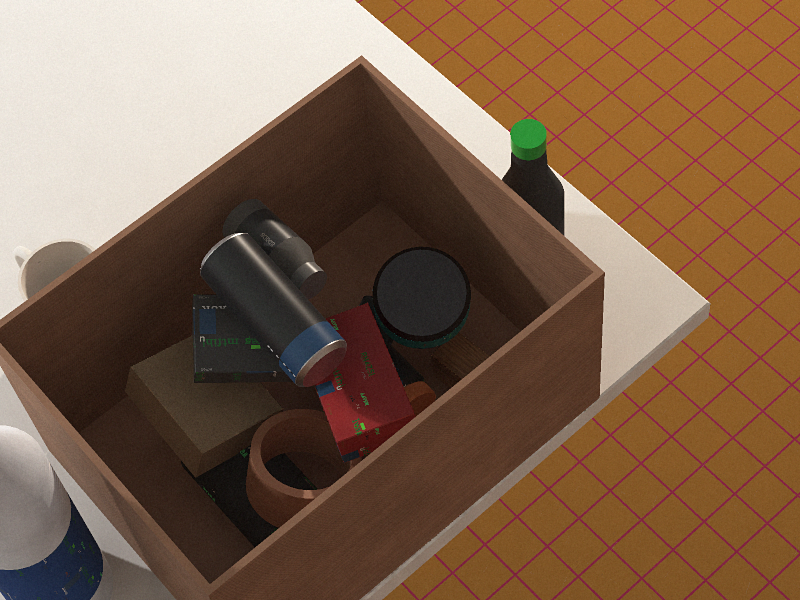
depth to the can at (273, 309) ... 5 feet
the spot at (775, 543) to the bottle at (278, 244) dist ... 3 feet
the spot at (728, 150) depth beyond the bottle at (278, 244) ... 3 feet
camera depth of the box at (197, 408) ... 5 feet
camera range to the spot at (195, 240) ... 5 feet
